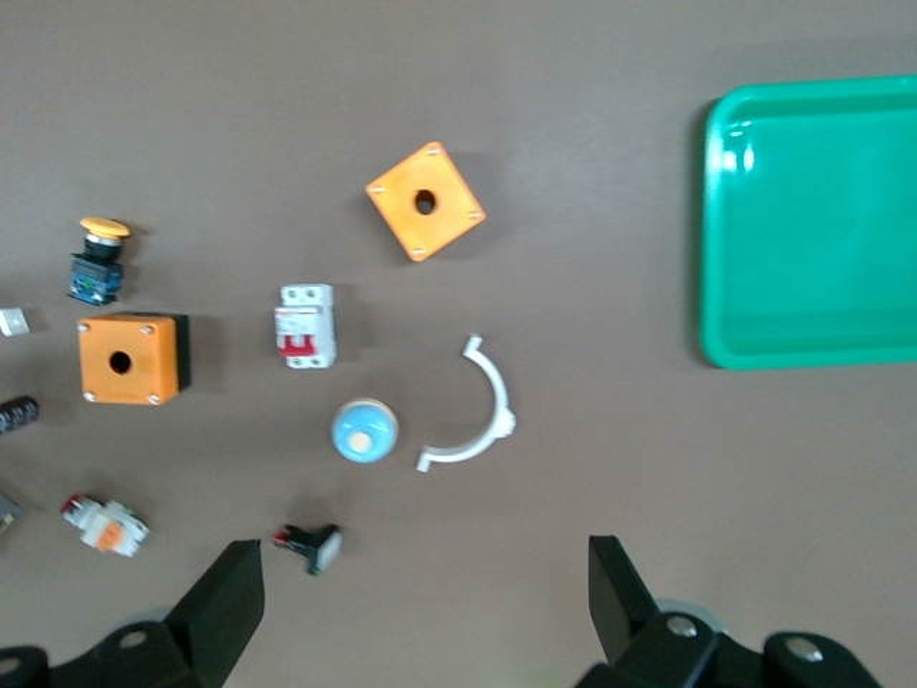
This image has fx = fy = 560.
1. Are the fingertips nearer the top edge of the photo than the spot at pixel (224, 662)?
Yes.
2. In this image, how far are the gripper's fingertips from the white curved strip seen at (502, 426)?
The white curved strip seen at (502, 426) is 40.7 cm away.
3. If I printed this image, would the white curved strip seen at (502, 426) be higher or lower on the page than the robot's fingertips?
The white curved strip seen at (502, 426) is higher in the image.
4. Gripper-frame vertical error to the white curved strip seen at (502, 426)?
In the gripper frame, the vertical correction needed to align with the white curved strip seen at (502, 426) is 6.8 cm down.
